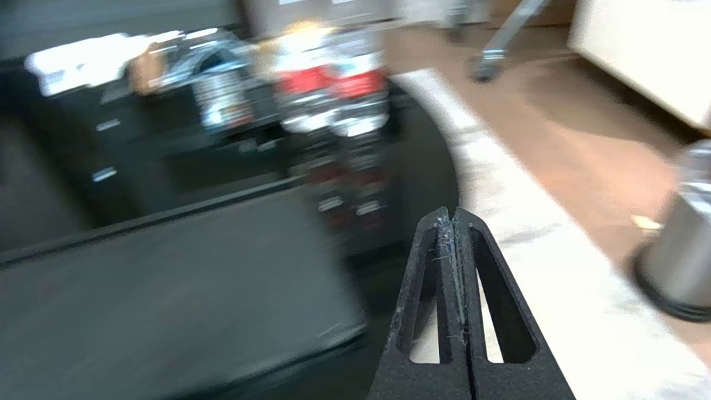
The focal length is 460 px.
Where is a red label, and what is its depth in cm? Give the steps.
Pixel: (308, 80)
Edges: (279, 85), (327, 76)
Size in pixels = √((327 − 279)² + (85 − 76)²) = 49 px
Actual size ≈ 6.6 cm
Depth = focal length × actual size / size in pixels = 460 × 6.6 / 49 = 62.0 cm
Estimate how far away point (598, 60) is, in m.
1.54
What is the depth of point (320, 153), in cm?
63.1
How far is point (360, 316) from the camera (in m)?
0.43
